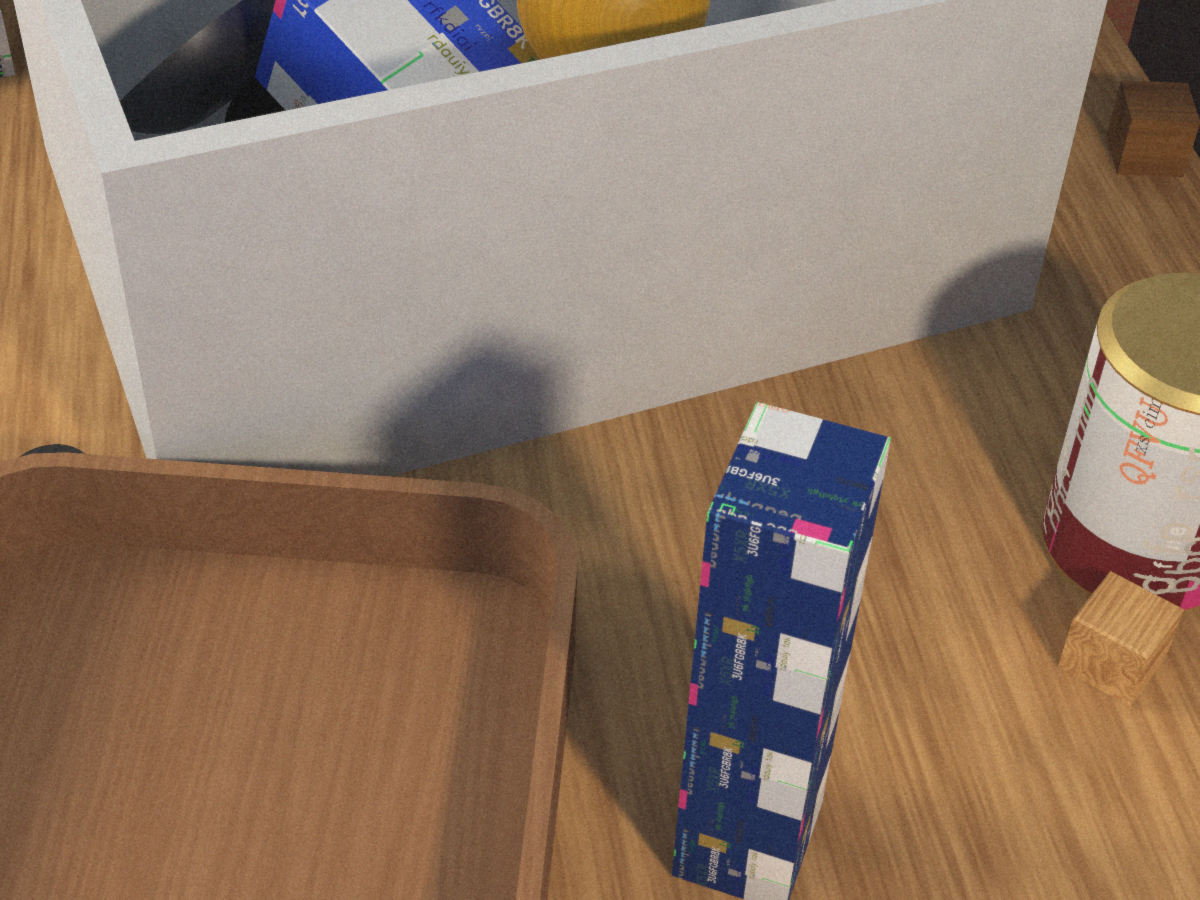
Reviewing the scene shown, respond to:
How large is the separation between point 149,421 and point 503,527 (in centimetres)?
13.3

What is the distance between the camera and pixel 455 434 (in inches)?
29.82

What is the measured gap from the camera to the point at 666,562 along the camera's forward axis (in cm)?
73.1

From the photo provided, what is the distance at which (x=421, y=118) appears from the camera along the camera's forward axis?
0.65 meters

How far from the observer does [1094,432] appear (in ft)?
2.23

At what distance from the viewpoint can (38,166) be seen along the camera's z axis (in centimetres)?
89.5

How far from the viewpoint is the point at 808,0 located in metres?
0.94

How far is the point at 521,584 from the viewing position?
71.7cm

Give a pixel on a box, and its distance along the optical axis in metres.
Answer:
[773, 647], 0.536 metres

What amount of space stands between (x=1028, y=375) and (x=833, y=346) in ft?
0.27

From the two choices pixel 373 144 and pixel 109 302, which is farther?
pixel 109 302

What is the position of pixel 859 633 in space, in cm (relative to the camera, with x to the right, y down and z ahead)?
(9.6, 6.8, 70.9)

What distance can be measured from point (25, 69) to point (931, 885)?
0.60m

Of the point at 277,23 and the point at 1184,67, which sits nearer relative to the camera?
the point at 277,23

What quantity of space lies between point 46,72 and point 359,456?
195 millimetres

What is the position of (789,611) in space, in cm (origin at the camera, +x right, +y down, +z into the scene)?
(5.2, 4.4, 52.4)

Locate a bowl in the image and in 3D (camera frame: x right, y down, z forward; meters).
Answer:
(201, 72), at (-0.163, -0.154, 0.786)

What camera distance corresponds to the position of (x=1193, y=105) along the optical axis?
2.951 feet

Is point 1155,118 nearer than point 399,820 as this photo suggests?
No
